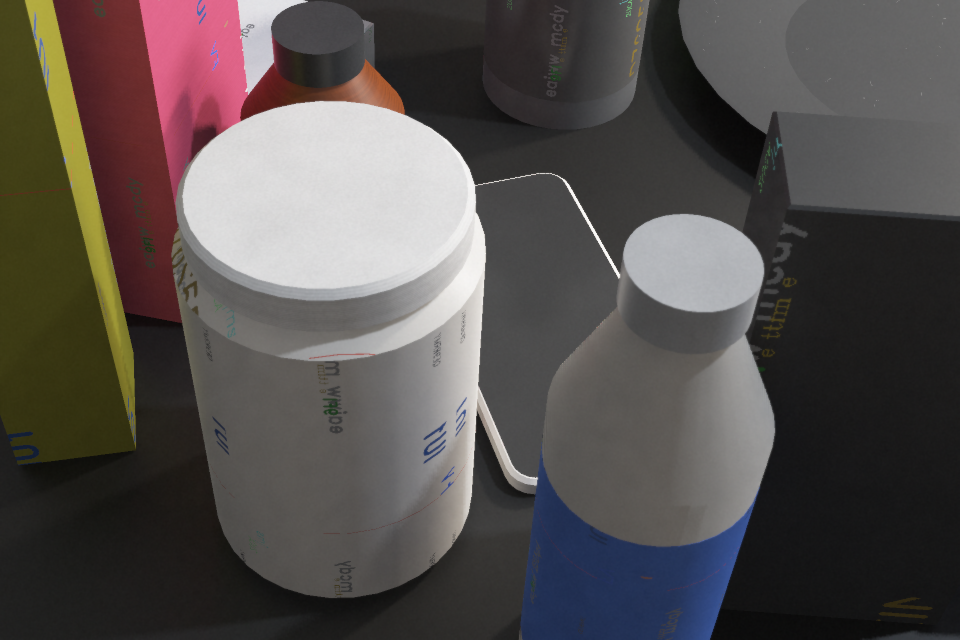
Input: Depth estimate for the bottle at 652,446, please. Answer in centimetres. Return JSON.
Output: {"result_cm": 29}
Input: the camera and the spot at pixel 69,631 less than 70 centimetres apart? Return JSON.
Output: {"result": true}
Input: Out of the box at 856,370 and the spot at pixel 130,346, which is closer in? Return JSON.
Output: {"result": "box at 856,370"}
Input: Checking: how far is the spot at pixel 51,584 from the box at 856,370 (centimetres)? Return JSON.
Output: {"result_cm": 25}
